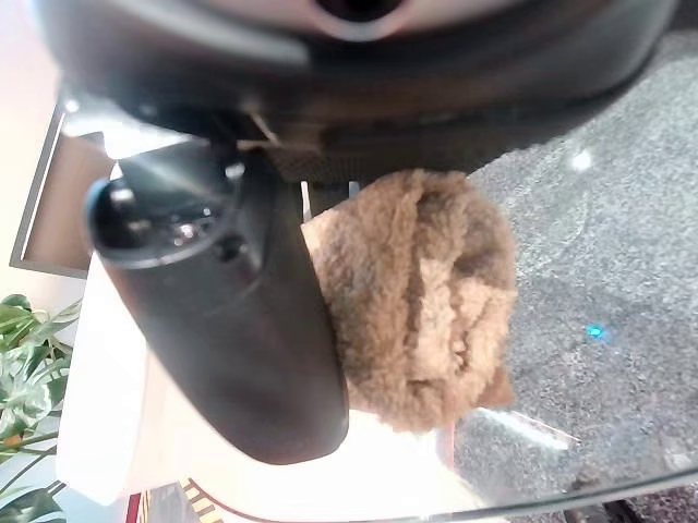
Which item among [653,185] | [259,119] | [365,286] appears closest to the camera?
[259,119]

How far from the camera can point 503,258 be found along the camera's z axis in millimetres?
83

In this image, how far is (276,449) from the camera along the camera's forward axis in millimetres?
84

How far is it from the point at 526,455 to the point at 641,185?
354mm

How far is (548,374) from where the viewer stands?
1.325ft

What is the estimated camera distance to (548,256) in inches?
17.34

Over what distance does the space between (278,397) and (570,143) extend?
0.539m

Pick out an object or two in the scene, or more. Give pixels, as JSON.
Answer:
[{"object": "cloth", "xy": [420, 295]}]

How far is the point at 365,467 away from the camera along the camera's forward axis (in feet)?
0.682

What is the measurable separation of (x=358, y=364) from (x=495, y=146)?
56 mm

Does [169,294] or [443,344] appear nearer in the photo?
[169,294]

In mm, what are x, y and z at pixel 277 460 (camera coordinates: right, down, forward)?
(-19, 51, 89)

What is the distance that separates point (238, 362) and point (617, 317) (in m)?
0.456

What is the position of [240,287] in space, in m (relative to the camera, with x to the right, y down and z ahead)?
(-0.018, 0.003, 0.055)

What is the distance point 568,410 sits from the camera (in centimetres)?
38.1

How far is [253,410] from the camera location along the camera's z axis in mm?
74

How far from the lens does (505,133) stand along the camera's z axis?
0.192 feet

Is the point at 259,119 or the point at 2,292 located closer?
the point at 259,119
